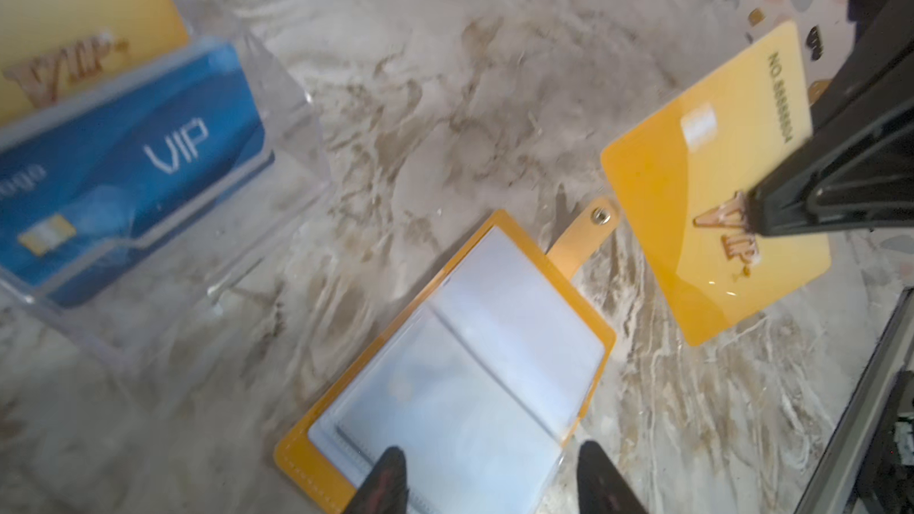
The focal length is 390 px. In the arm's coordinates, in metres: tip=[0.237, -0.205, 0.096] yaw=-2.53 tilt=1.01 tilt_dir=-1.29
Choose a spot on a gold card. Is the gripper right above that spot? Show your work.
Gold card: pixel (687, 163)
Going straight down, the gripper lands at: (393, 467)
Gap right in the picture ≈ 0.037 m
Gap up in the picture ≈ 0.069 m
Picture right, in the arm's axes = (cos(yaw), sin(yaw)) = (cos(-2.53), sin(-2.53)) = (-0.819, -0.574)
Picture up, in the arm's axes = (-sin(yaw), cos(yaw)) = (0.574, -0.819)
Move = gap right × picture right + gap up × picture up = 0.037 × (-0.819, -0.574) + 0.069 × (0.574, -0.819) = (0.009, -0.078) m
Target = tip + move = (0.237, -0.205) + (0.009, -0.078) = (0.246, -0.283) m
Length of the move = √(0.009² + (-0.078)²) = 0.079 m
Lined up (within 0.02 m)? 0.079 ≥ 0.02, so no
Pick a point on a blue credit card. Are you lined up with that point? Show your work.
Blue credit card: pixel (76, 190)
Going straight down, the gripper lands at: (393, 467)
Gap right in the picture ≈ -0.113 m
Gap up in the picture ≈ 0.071 m
Picture right, in the arm's axes = (cos(yaw), sin(yaw)) = (cos(-2.53), sin(-2.53)) = (-0.819, -0.574)
Picture up, in the arm's axes = (-sin(yaw), cos(yaw)) = (0.574, -0.819)
Move = gap right × picture right + gap up × picture up = -0.113 × (-0.819, -0.574) + 0.071 × (0.574, -0.819) = (0.133, 0.007) m
Target = tip + move = (0.237, -0.205) + (0.133, 0.007) = (0.370, -0.198) m
Length of the move = √(0.133² + 0.007²) = 0.133 m
Lined up (within 0.02 m)? 0.133 ≥ 0.02, so no
